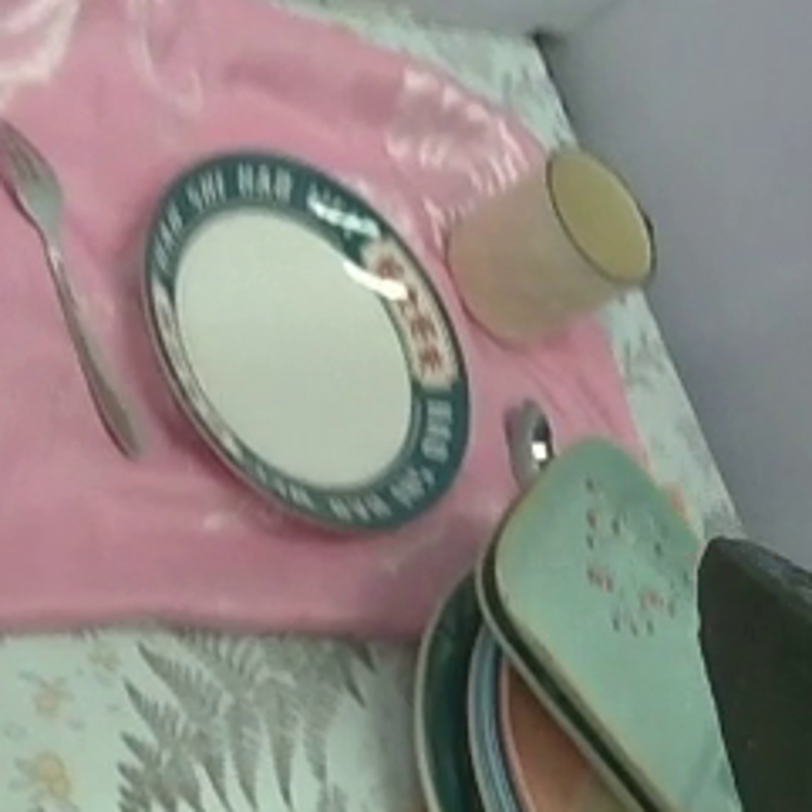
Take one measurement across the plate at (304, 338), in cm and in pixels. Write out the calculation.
Physical size: about 19.5 cm
Edge pixels: (193, 171), (419, 510)
Size in pixels = sqrt((419 - 193)^2 + (510 - 171)^2) = 407 px
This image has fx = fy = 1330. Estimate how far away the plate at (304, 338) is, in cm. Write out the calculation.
Distance = focal length * physical size / size in pixels = 1330 * 19.5 / 407 = 63.7 cm
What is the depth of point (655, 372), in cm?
87.3
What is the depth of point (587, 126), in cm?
99.1
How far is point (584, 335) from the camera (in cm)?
80.7
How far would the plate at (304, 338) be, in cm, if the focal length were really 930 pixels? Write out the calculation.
Distance = focal length * physical size / size in pixels = 930 * 19.5 / 407 = 44.6 cm
